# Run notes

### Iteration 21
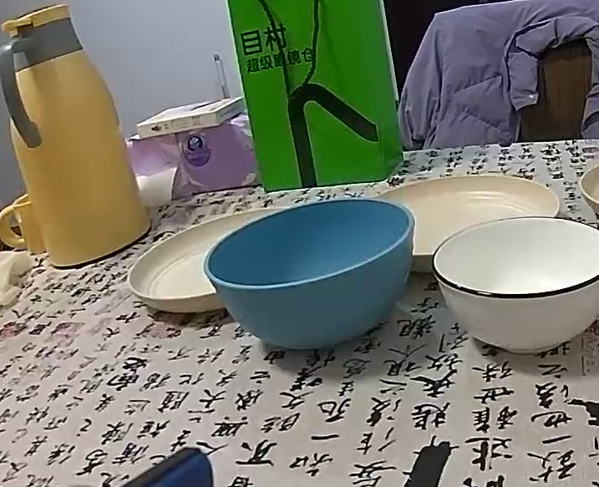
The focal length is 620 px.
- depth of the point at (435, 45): 1.35 m.
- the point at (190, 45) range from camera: 3.10 m.
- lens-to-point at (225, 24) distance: 2.99 m.

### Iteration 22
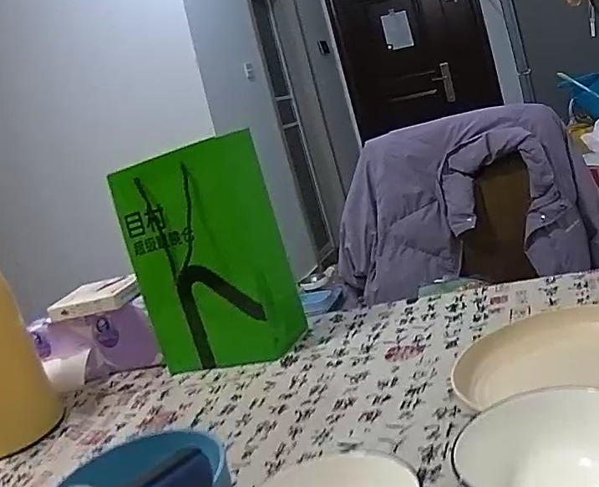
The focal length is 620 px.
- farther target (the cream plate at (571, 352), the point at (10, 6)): The point at (10, 6).

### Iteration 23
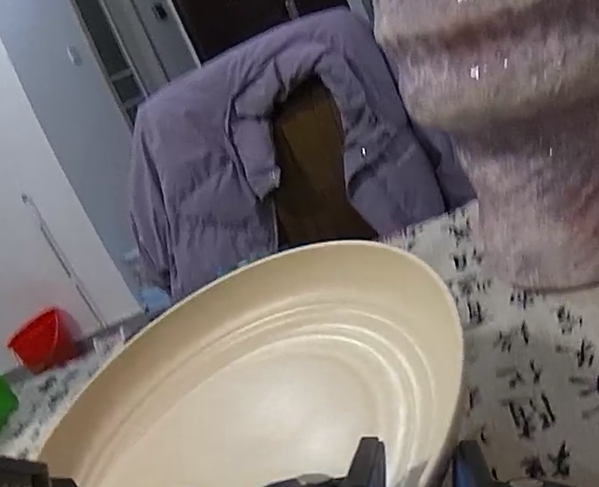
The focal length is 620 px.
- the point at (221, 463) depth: 0.21 m.
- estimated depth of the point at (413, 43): 0.27 m.
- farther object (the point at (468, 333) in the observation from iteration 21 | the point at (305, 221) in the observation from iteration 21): The point at (305, 221) in the observation from iteration 21.

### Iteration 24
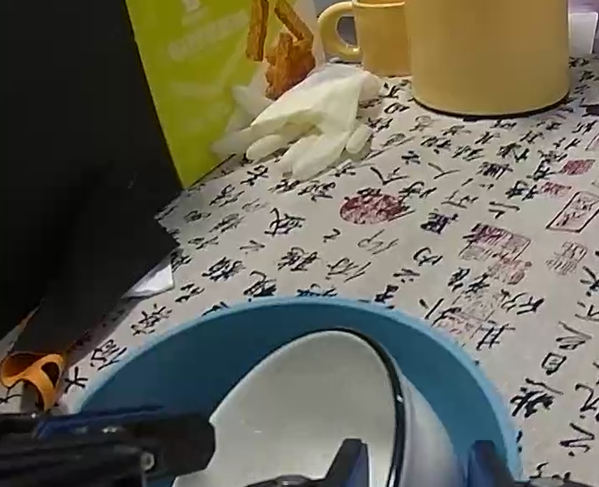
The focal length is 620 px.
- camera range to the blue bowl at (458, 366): 0.18 m.
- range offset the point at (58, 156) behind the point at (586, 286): 0.09 m.

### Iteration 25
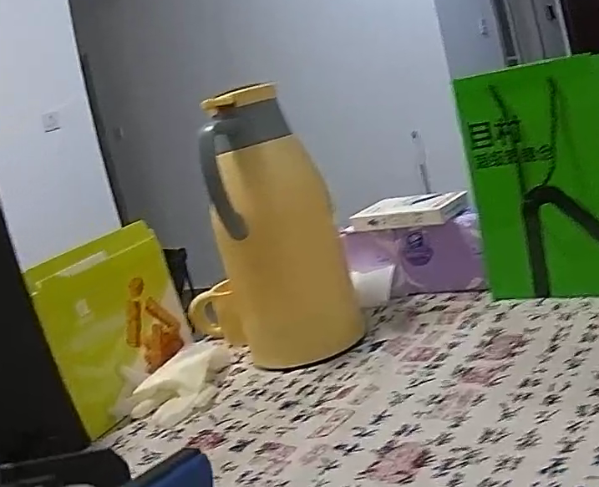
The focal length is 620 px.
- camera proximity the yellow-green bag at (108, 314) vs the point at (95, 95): The yellow-green bag at (108, 314).
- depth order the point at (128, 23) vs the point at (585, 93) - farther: The point at (128, 23).

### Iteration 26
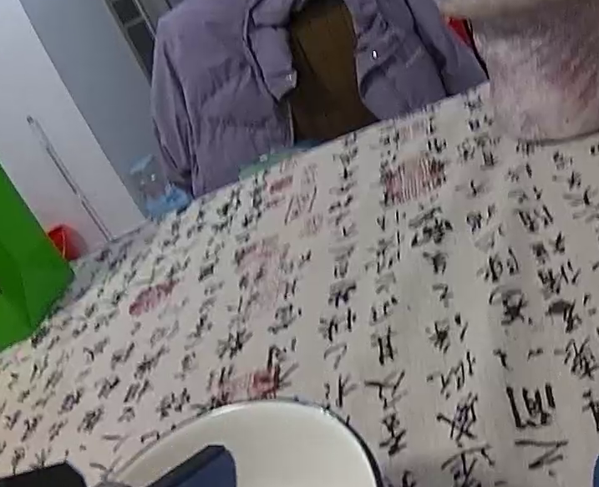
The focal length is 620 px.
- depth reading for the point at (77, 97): 2.74 m.
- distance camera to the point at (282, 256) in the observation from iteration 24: 0.38 m.
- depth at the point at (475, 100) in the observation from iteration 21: 1.31 m.
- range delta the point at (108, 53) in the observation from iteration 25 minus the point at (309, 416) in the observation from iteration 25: 3.74 m.
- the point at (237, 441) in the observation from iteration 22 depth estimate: 0.57 m.
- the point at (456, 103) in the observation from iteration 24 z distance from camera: 0.50 m.
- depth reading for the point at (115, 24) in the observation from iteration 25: 4.18 m.
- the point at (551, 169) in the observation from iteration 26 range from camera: 0.35 m.
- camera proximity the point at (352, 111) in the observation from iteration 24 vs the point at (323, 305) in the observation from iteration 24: The point at (323, 305) in the observation from iteration 24.
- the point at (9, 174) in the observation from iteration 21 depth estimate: 3.89 m.
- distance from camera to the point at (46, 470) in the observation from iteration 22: 0.61 m.
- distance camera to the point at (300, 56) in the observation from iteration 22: 4.35 m.
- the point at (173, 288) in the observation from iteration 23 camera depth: 1.09 m.
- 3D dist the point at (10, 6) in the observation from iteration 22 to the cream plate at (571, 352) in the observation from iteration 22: 3.72 m.
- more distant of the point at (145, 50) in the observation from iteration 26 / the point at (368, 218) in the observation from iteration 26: The point at (145, 50) in the observation from iteration 26.
